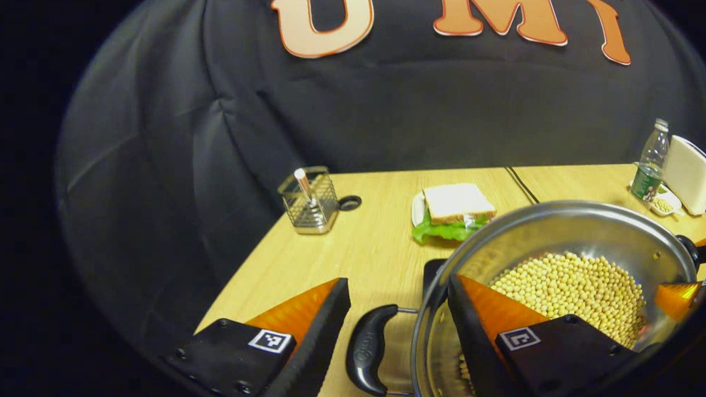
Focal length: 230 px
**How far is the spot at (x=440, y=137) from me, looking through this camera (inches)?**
20.0in.

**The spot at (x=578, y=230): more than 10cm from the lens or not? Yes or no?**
Yes.

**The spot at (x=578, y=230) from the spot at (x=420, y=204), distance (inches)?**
11.7in.

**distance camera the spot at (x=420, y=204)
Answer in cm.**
42.1cm.

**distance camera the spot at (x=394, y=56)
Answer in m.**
0.413m.

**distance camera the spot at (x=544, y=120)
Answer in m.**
0.382m.

